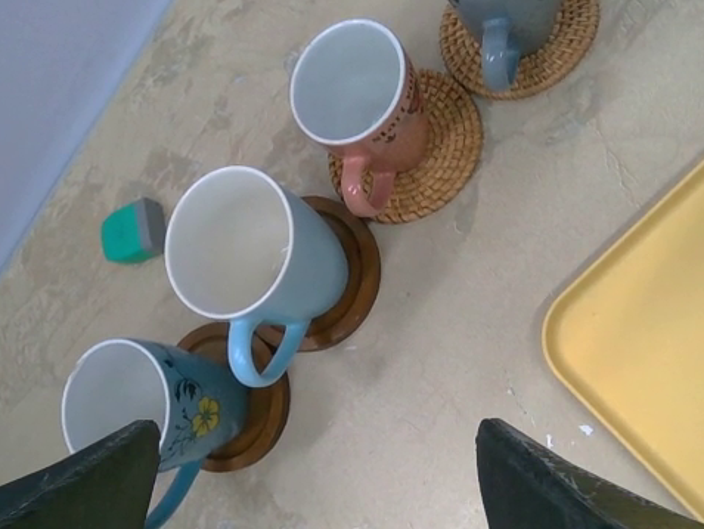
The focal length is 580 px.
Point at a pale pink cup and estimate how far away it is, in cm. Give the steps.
Pixel: (356, 95)
Edges: (320, 34), (400, 170)
Span in the image = √((400 - 320)² + (170 - 34)²) = 158 px
Physical span ≈ 8.9 cm
Distance from the camera = focal length × physical span / span in the image = 580 × 8.9 / 158 = 32.7 cm
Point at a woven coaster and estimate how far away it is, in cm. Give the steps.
Pixel: (427, 186)
Edges: (416, 219), (458, 85)
Span in the image = √((458 - 416)² + (219 - 85)²) = 140 px
Physical span ≈ 9.2 cm
Distance from the camera = focal length × physical span / span in the image = 580 × 9.2 / 140 = 38.1 cm
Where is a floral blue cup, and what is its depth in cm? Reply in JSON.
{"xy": [126, 381], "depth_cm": 36.9}
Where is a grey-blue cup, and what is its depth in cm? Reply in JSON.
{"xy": [509, 12], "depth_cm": 29.2}
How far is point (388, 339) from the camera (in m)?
0.38
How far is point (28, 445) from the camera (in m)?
0.51
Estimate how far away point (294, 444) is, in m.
0.41
